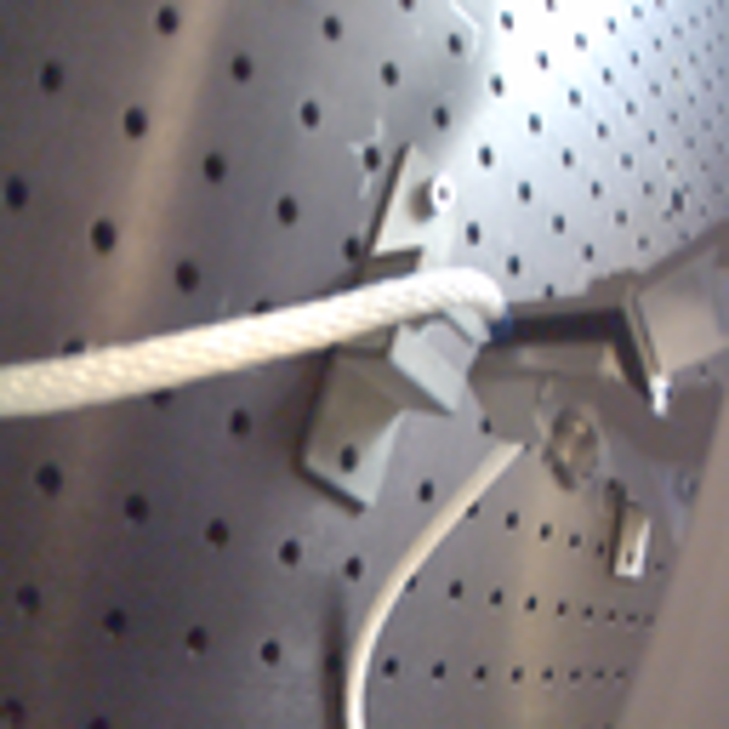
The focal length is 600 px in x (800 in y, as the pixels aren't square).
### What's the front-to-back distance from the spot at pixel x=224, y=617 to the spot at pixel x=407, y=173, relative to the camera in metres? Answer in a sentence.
Compared with the spot at pixel x=224, y=617, the spot at pixel x=407, y=173 is farther from the lens by 0.030 metres.

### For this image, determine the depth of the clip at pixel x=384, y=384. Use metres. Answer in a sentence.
Judging by eye, the clip at pixel x=384, y=384 is 0.182 metres from the camera.

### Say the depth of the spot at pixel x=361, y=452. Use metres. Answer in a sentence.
The scene depth at the spot at pixel x=361, y=452 is 0.186 metres.

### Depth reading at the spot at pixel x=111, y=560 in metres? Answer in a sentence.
Relative to the camera, the spot at pixel x=111, y=560 sits at a depth of 0.144 metres.

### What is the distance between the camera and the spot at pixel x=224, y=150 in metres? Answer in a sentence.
The spot at pixel x=224, y=150 is at a depth of 0.160 metres.

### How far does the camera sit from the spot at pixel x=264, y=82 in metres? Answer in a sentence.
The spot at pixel x=264, y=82 sits 0.166 metres from the camera.

